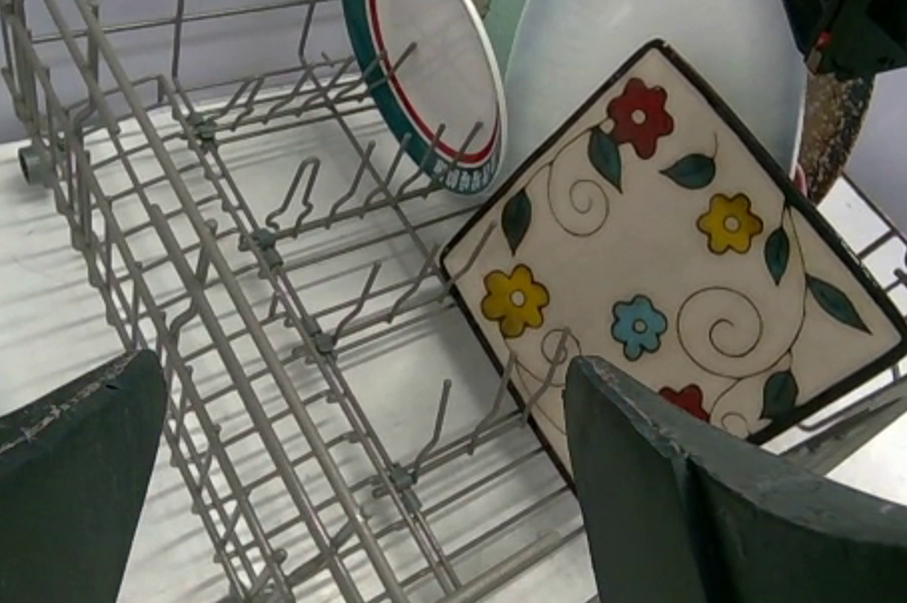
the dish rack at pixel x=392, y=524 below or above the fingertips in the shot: below
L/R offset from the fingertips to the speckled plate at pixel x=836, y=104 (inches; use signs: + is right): 10.4
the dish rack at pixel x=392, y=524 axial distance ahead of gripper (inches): 4.0
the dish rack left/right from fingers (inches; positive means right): 0.3
